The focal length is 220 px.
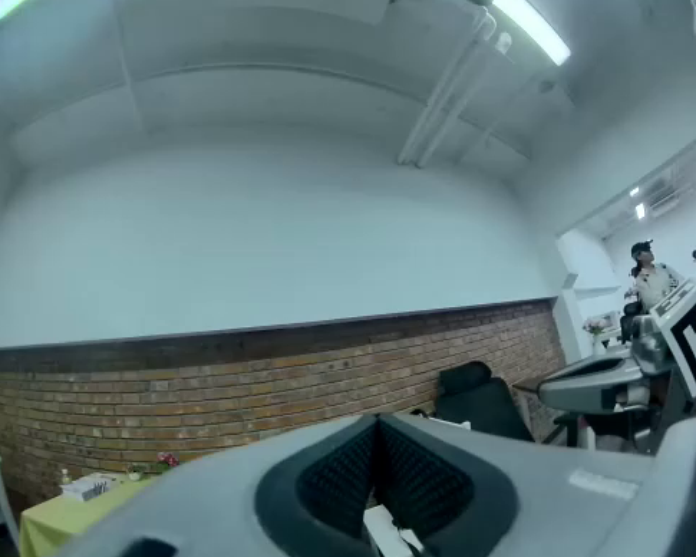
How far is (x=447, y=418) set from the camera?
35.62 inches

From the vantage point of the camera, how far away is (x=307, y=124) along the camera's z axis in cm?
166.1

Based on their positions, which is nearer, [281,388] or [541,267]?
[281,388]

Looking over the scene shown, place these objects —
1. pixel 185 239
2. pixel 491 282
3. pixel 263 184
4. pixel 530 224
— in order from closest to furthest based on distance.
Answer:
1. pixel 185 239
2. pixel 263 184
3. pixel 491 282
4. pixel 530 224

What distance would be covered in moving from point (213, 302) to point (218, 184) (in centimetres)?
75.9

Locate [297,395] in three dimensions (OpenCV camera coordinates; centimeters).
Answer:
(-26.2, 57.8, 97.5)

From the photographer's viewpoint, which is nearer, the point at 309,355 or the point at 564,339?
the point at 309,355

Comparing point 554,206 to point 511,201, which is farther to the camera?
point 511,201

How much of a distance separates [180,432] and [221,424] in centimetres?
22.6

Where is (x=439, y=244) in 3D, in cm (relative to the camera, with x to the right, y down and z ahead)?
(65.8, -25.7, 149.0)

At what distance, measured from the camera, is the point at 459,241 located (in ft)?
5.166

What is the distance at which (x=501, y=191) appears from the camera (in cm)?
223.8

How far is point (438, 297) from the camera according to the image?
128.7 cm

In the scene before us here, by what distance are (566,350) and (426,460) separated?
2970 mm

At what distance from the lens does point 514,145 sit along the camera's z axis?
1.933 metres

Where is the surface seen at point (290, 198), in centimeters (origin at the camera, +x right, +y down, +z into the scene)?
(-35.1, -49.0, 130.3)

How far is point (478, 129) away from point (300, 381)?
8.585 ft

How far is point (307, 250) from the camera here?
3.884ft

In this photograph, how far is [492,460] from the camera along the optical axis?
0.048 m

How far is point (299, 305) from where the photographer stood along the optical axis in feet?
3.419

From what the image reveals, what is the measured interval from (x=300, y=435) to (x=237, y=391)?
1091mm

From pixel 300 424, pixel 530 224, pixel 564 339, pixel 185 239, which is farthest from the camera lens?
pixel 530 224

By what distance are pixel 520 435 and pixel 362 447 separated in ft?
4.364
